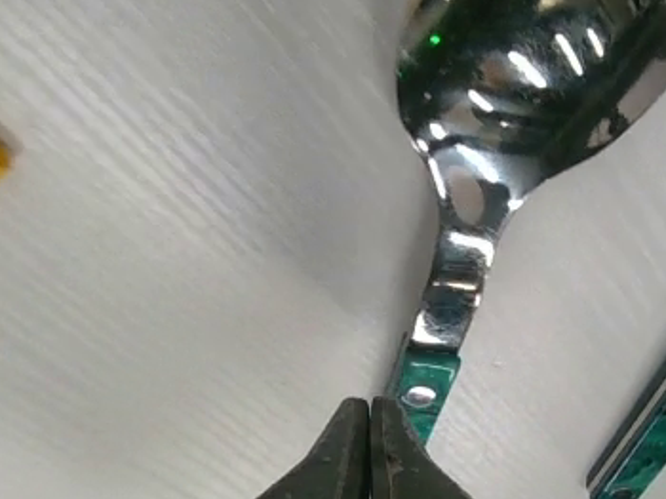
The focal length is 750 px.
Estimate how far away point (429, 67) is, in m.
0.109
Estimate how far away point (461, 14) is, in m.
0.103
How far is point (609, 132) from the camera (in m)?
0.112
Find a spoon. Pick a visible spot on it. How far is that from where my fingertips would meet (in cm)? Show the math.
Where the fingertips would meet: at (369, 408), depth ≈ 14.9 cm
Spoon: at (560, 19), depth ≈ 9.9 cm
Forward = object depth - fingertip depth = 9.9 - 14.9 = -5.0 cm
Right of the fingertips ≈ 2.7 cm
Down from the fingertips ≈ -5.9 cm
Distance = sqrt(forward^2 + right^2 + down^2) = sqrt((-5.0)^2 + 2.7^2 + (-5.9)^2) = 8.2 cm
